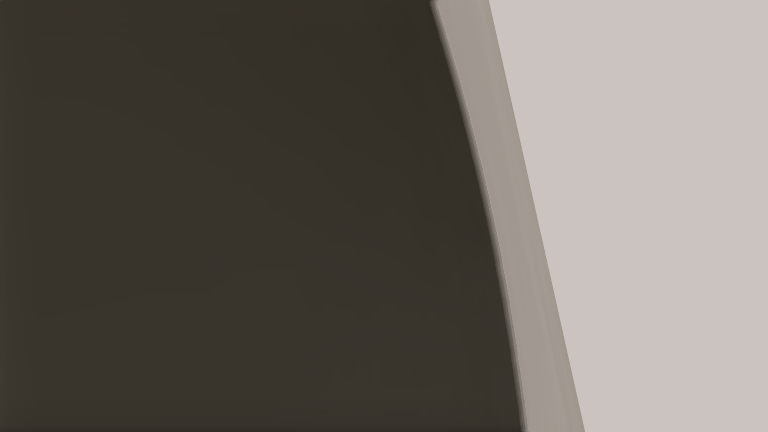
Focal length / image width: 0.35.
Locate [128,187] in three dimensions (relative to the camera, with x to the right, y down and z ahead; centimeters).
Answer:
(-6.1, -0.7, 6.8)

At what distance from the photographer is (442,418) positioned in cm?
19.3

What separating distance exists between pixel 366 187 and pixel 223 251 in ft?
0.304

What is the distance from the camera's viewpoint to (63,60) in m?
0.062

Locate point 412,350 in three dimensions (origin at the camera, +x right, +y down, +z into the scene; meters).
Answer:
(0.018, 0.083, 0.175)

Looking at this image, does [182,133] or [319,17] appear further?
[319,17]

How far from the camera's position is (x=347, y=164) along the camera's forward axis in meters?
0.152

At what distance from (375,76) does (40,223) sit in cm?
19.4

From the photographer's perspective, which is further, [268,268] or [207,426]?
[268,268]

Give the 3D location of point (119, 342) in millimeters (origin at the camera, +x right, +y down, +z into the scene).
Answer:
(-57, 27, 61)

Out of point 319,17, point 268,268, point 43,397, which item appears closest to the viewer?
point 43,397

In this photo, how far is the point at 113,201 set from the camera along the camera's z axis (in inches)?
2.54

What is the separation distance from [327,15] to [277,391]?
18.7cm

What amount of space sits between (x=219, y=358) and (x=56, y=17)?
0.088 meters

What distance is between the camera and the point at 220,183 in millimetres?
88

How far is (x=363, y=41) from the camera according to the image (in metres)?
0.201

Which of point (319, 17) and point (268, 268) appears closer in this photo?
point (268, 268)

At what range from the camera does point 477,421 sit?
25.6cm

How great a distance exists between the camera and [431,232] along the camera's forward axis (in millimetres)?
247

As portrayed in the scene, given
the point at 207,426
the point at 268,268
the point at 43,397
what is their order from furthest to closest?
the point at 268,268 → the point at 207,426 → the point at 43,397

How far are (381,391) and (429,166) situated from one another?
7.86 inches

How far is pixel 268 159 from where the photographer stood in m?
0.106
